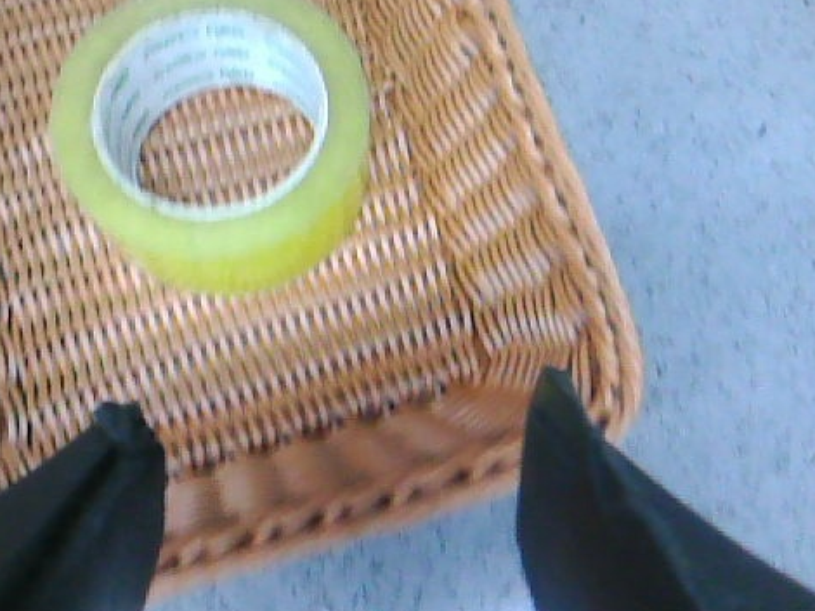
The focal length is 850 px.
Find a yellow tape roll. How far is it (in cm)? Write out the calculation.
Position in the image: (208, 32)
Edge pixels: (53, 111), (366, 153)
Apparent size = √((366 - 53)² + (153 - 111)²) = 316 px
Real size ≈ 11.1 cm
Depth = focal length × real size / apparent size = 850 × 11.1 / 316 = 29.9 cm
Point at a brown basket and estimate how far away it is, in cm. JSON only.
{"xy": [344, 403], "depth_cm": 31.5}
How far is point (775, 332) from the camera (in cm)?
33.4
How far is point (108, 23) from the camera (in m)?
0.311
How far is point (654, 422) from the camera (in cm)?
32.4
